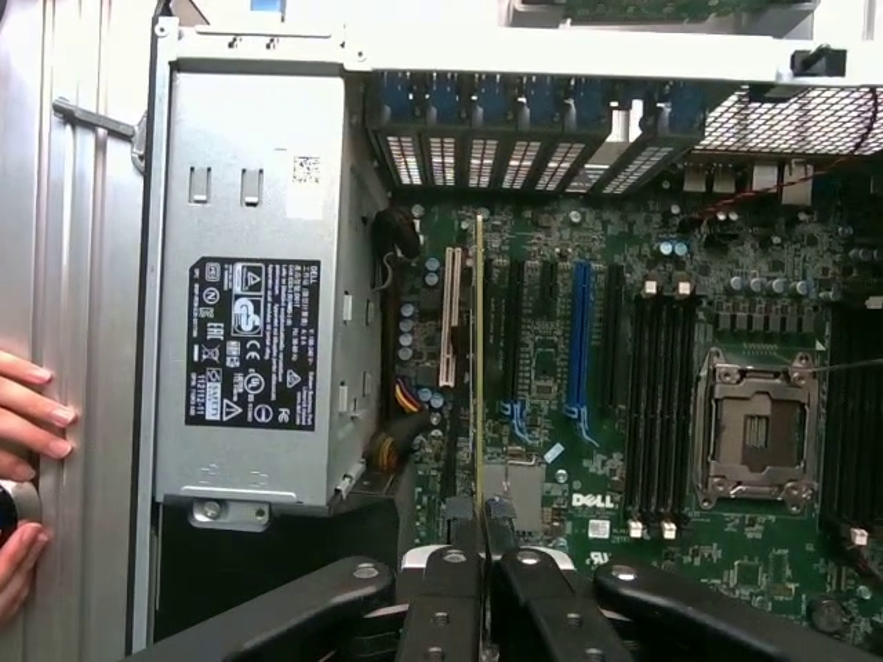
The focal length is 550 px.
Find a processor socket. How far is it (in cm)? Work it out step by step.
Location: (755, 419)
Opposite edges: (753, 498), (757, 366)
Apparent span = sqrt((757 - 753)**2 + (498 - 366)**2) = 132 px
Physical span ~ 8.3 cm
Distance from the camera = focal length * physical span / apparent span = 550 * 8.3 / 132 = 34.6 cm
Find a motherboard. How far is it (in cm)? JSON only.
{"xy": [676, 350], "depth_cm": 33.8}
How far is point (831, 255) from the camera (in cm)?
33.8
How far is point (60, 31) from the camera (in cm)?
36.9
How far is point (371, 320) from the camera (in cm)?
29.9
